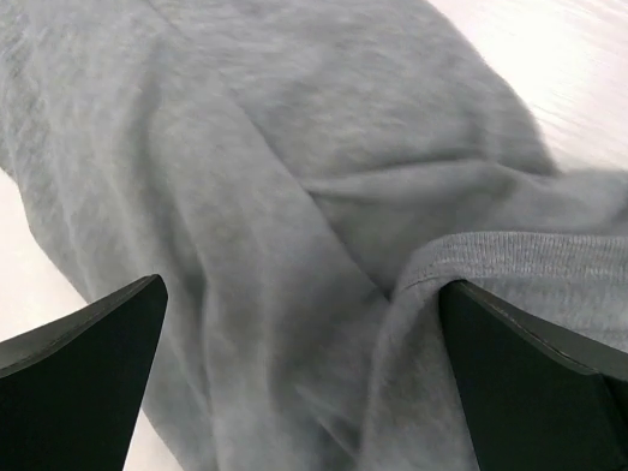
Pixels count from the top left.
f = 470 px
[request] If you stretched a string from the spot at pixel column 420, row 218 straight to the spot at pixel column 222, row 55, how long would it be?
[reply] 96 mm
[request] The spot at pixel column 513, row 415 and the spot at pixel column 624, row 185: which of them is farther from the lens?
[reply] The spot at pixel column 624, row 185
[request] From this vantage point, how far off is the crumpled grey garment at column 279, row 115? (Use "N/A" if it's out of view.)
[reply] 173 mm
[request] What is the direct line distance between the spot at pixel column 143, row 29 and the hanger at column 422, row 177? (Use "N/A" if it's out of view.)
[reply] N/A
